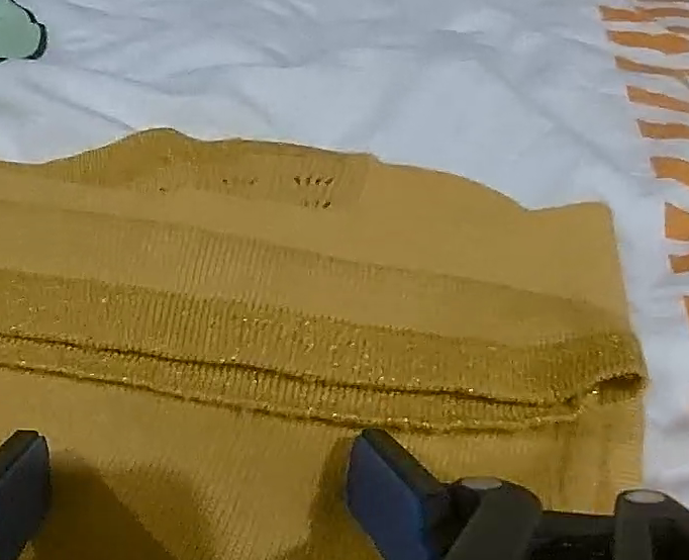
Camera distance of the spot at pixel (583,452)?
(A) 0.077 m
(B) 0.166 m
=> B
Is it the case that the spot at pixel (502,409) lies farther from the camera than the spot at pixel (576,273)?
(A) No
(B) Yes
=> A
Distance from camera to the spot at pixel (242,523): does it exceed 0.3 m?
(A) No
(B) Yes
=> A
